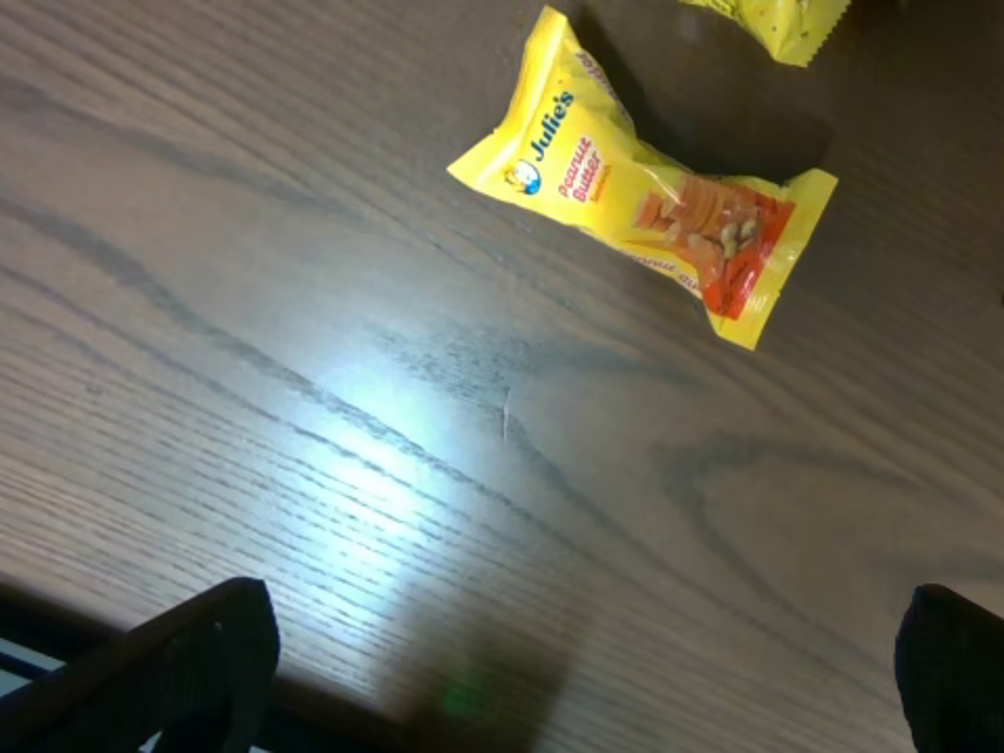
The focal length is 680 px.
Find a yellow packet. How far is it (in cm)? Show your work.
Location: (718, 231)
Endpoints: (512, 98), (793, 265)
Size in the image = sqrt((793 - 512)^2 + (265 - 98)^2) = 327 px
Real size: about 10.9 cm
Depth = focal length * real size / size in the image = 680 * 10.9 / 327 = 22.7 cm
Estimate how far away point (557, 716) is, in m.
0.29
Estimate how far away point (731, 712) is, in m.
0.29
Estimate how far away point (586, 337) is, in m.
0.26
